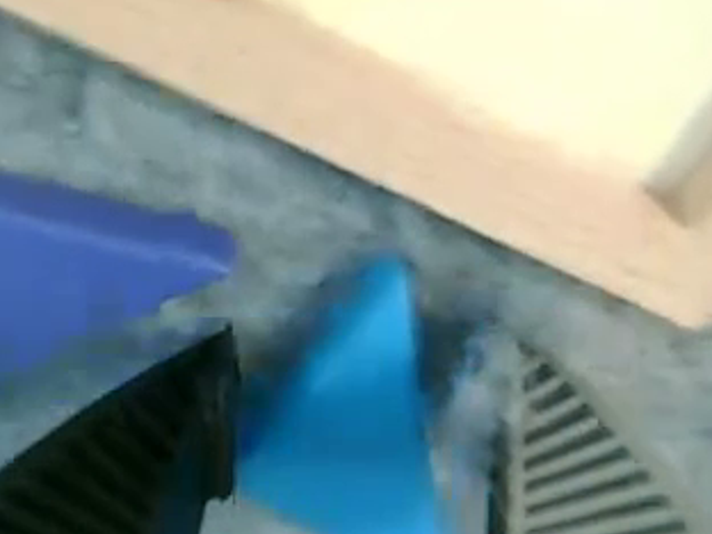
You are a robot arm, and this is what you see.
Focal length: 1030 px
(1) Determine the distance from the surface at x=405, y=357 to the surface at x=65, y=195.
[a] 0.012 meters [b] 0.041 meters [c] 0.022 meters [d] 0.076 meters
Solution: [b]
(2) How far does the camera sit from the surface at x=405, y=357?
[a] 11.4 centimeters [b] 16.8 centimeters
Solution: [a]
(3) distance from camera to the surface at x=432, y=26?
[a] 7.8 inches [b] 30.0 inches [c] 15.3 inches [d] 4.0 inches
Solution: [d]
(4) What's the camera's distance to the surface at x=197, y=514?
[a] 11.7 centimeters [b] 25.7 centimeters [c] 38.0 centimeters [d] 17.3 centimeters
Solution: [a]
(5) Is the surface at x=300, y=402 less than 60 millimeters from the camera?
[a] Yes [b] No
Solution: [b]
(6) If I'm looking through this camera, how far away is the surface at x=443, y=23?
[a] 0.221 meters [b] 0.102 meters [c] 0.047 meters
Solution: [b]
